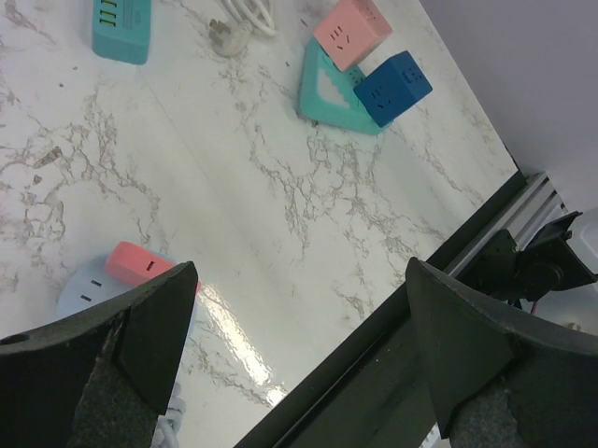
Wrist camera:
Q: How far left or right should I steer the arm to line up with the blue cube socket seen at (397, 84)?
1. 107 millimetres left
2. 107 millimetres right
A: 2.
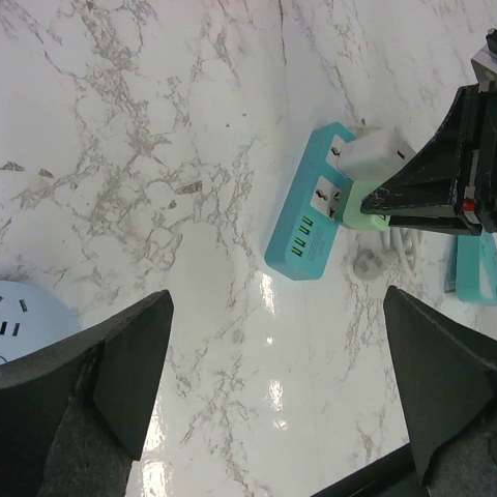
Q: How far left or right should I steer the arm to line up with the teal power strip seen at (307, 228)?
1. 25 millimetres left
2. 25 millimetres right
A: 2.
